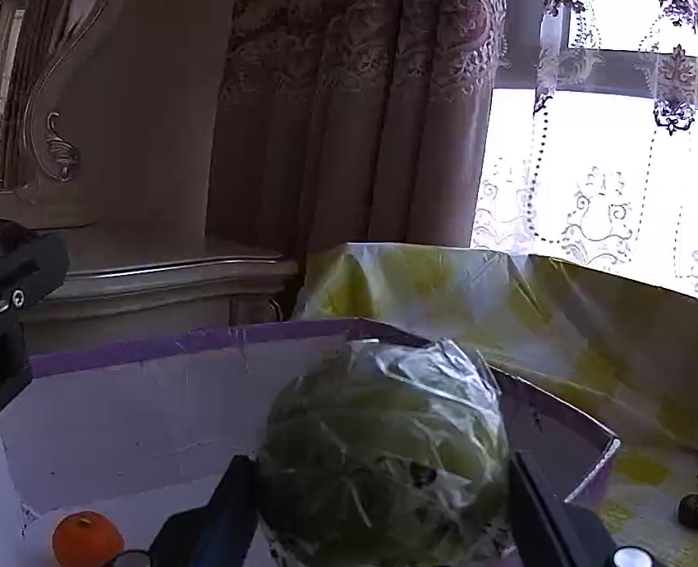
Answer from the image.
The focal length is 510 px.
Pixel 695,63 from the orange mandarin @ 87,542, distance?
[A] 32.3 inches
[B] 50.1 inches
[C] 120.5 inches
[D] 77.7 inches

[A]

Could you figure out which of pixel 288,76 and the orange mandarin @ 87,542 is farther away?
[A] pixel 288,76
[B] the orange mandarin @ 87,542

[A]

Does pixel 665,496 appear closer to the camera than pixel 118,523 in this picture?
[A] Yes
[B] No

[B]

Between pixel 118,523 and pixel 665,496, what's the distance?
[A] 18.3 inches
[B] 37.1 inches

[A]

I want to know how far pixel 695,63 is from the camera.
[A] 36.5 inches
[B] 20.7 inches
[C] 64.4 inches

[B]

